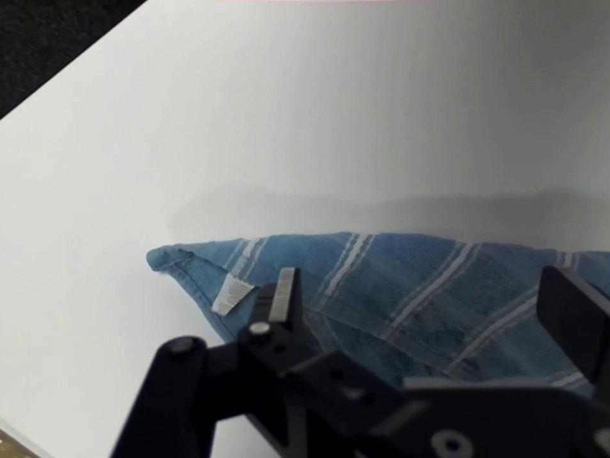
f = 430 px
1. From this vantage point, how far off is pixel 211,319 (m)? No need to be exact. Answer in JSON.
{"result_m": 0.29}
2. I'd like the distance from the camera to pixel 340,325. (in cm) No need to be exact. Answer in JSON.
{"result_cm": 29}
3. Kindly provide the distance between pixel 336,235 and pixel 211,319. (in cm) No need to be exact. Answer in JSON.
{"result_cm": 10}
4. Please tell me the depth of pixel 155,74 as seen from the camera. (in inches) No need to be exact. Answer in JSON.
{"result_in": 10}
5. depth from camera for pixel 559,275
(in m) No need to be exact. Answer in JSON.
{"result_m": 0.14}
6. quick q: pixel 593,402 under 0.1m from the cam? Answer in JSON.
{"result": true}
